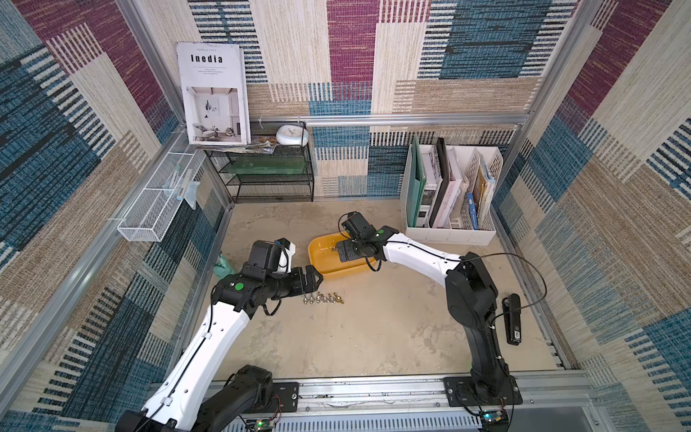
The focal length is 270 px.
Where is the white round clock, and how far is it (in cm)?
(286, 134), 91.8 cm
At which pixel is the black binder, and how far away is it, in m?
(440, 142), 0.972 m
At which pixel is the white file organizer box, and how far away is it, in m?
(453, 191), 0.958 m
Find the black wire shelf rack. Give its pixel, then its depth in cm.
(247, 170), 95.1 cm
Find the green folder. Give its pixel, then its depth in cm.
(417, 186), 85.6 cm
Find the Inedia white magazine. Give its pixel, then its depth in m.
(217, 111), 0.800 m
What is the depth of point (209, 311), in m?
0.476
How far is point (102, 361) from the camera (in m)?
0.628
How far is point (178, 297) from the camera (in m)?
0.907
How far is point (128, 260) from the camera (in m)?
0.706
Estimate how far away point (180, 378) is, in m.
0.408
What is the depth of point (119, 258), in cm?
67.7
